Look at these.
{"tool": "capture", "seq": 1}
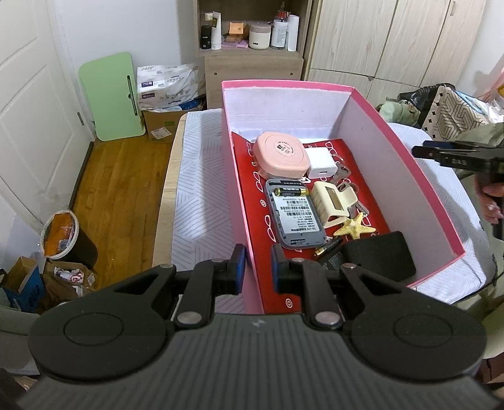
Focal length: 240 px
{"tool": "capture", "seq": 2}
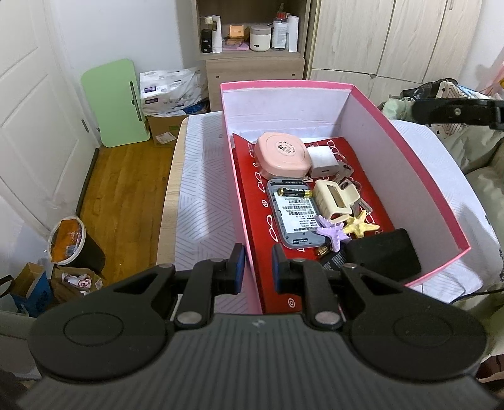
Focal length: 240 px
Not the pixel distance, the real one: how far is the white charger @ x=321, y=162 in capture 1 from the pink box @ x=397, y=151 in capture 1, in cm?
11
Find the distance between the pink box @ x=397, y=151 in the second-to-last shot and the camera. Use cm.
26
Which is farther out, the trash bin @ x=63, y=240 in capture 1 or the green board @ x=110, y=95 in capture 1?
green board
